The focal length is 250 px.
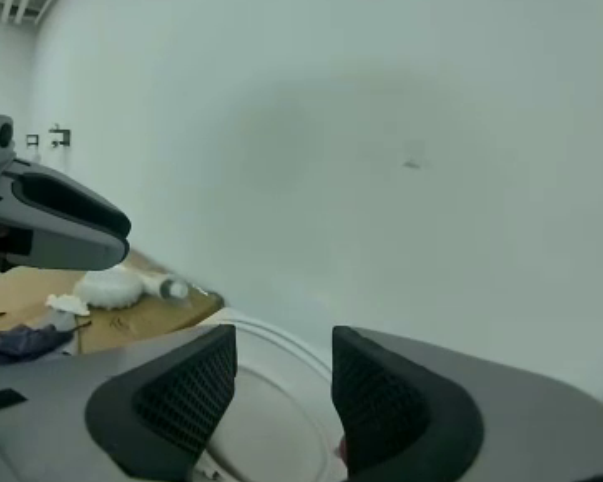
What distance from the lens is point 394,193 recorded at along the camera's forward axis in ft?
1.361

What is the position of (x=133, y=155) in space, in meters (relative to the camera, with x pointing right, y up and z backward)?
(-0.569, 0.281, -0.715)

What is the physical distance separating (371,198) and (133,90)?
86.2 centimetres

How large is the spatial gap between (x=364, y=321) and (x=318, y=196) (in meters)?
0.258

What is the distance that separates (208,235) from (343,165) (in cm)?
38.1

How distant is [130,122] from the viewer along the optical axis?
27.59 inches

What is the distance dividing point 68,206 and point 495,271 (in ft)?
1.837

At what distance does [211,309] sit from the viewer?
2.005 feet

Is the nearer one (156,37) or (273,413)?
(273,413)

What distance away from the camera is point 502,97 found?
1.003 ft

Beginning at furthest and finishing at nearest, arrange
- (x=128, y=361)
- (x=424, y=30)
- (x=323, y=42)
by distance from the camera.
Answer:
(x=323, y=42)
(x=424, y=30)
(x=128, y=361)

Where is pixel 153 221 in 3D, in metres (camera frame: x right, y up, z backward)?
(-0.467, 0.052, -0.719)

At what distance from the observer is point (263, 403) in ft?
1.112

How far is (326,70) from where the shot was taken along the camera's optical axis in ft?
1.340

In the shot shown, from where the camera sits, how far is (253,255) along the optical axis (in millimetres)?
568

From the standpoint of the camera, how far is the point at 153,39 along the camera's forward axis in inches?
22.92

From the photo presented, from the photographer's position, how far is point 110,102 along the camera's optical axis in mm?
752

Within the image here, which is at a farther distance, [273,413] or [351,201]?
[351,201]

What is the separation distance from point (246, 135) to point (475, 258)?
50.3 centimetres

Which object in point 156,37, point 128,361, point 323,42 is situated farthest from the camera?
point 156,37

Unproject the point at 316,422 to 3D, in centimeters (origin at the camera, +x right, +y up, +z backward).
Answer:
(2.3, -24.2, -30.5)

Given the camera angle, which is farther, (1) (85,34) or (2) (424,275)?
(1) (85,34)

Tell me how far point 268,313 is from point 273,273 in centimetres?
10.3
